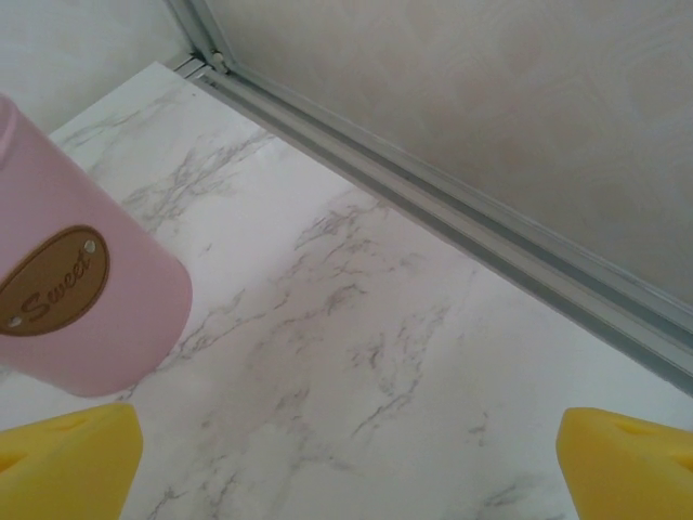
Quick check: how far is point (541, 230) from point (414, 298)? (Unit: millimetres) A rough figure will do. about 112 mm
Quick check: how far is point (600, 273) from point (485, 179)? (Unit: millimetres) A rough figure will do. about 97 mm
Quick check: how far is point (443, 156) from point (92, 90)? (Unit: millimetres) A rough figure will do. about 404 mm
I'd like to know which is nearer the camera: point (443, 156) or point (227, 115). point (443, 156)
Which of these is closer to the viewer: point (541, 230) or point (92, 90)? point (541, 230)
